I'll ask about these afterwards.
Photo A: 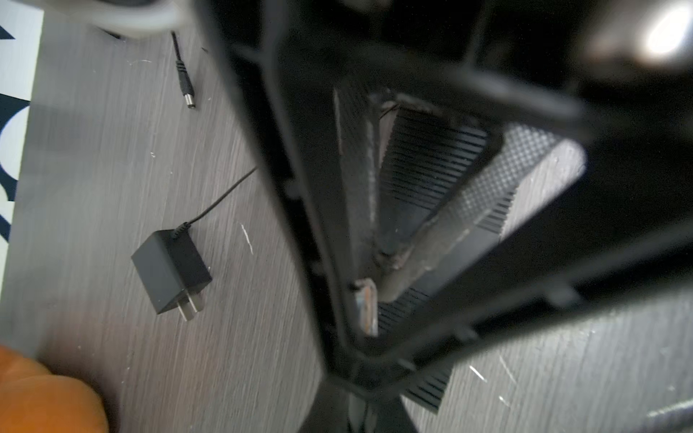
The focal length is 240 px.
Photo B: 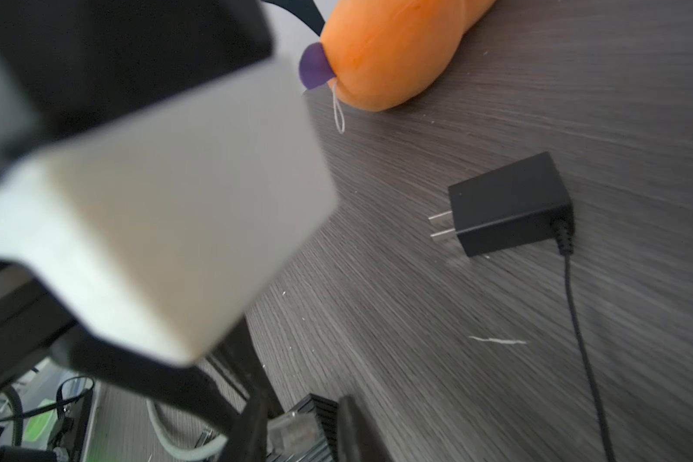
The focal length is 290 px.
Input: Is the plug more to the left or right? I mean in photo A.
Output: left
